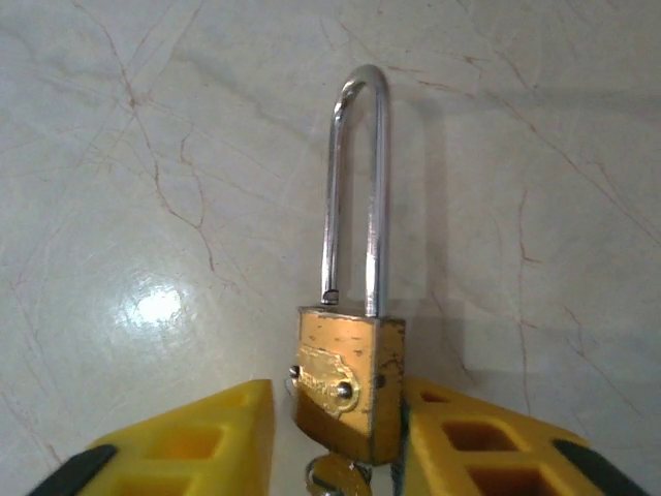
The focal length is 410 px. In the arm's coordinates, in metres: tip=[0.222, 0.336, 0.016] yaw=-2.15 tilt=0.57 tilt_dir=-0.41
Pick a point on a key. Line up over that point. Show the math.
Key: pixel (333, 478)
Going straight down, the gripper lands at: (332, 402)
Error right in the picture ≈ 0.000 m
Error up in the picture ≈ -0.013 m
Picture right, in the arm's axes = (cos(yaw), sin(yaw)) = (cos(-2.15), sin(-2.15)) = (-0.547, -0.837)
Picture up, in the arm's axes = (-sin(yaw), cos(yaw)) = (0.837, -0.547)
Move = error right × picture right + error up × picture up = 0.000 × (-0.547, -0.837) + (-0.013) × (0.837, -0.547) = (-0.011, 0.007) m
Target = tip + move = (0.222, 0.336) + (-0.011, 0.007) = (0.211, 0.343) m
Distance to move = √((-0.011)² + 0.007²) = 0.013 m
Lined up before the move (within 0.02 m)? 0.013 < 0.02, so yes
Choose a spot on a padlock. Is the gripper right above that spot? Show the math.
Padlock: pixel (348, 372)
Going straight down, the gripper lands at: (332, 402)
Error right in the picture ≈ 0.004 m
Error up in the picture ≈ 0.010 m
Picture right, in the arm's axes = (cos(yaw), sin(yaw)) = (cos(-2.15), sin(-2.15)) = (-0.547, -0.837)
Picture up, in the arm's axes = (-sin(yaw), cos(yaw)) = (0.837, -0.547)
Move = error right × picture right + error up × picture up = 0.004 × (-0.547, -0.837) + 0.010 × (0.837, -0.547) = (0.006, -0.009) m
Target = tip + move = (0.222, 0.336) + (0.006, -0.009) = (0.228, 0.327) m
Distance to move = √(0.006² + (-0.009)²) = 0.011 m
Lined up (within 0.02 m)? 0.011 < 0.02, so yes
